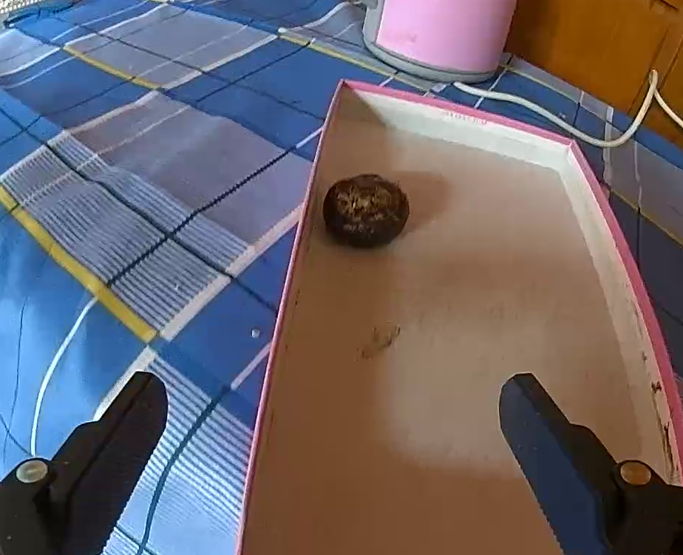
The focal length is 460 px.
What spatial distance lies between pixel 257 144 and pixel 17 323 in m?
0.181

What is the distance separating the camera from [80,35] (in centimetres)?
37.3

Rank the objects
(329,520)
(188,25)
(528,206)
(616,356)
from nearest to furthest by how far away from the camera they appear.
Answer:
1. (329,520)
2. (616,356)
3. (528,206)
4. (188,25)

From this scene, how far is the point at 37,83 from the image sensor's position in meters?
0.300

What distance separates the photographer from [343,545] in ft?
0.457

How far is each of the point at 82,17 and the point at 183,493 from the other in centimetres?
52.4

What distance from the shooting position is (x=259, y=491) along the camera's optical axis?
14.7 centimetres

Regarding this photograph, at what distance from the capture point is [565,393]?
193 mm

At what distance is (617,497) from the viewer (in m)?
0.065

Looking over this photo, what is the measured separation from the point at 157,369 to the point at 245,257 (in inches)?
2.73

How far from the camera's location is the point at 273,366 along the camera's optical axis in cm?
15.6

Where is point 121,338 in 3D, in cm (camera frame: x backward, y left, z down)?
(-17.8, 9.4, 2.7)

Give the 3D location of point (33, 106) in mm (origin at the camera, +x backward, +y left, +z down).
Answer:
(-276, 240, -129)

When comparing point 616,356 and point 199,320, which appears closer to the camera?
point 199,320

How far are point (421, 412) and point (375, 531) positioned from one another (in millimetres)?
53

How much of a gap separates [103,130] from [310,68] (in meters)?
0.187

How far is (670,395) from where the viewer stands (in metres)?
0.170

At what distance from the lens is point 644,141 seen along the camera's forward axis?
41.5cm

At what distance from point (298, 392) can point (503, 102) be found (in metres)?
0.336

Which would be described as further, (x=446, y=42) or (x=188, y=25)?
(x=188, y=25)

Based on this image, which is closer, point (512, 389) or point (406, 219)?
point (512, 389)

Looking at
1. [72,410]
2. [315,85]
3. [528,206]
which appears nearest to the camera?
[72,410]

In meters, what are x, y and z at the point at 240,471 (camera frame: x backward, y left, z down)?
(-0.156, 0.037, 0.073)
